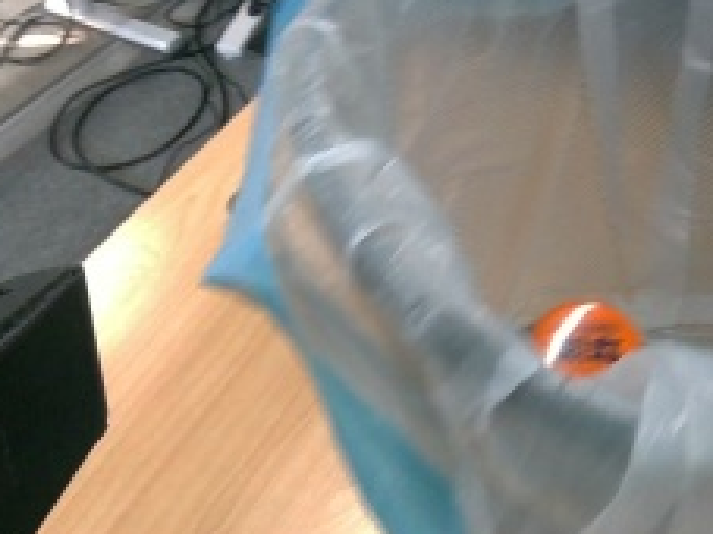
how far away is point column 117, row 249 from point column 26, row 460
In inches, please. 18.5 inches.
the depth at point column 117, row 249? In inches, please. 20.6 inches.
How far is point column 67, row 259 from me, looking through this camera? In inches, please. 57.2 inches.
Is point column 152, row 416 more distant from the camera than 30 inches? No.
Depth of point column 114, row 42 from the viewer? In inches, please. 77.0 inches.
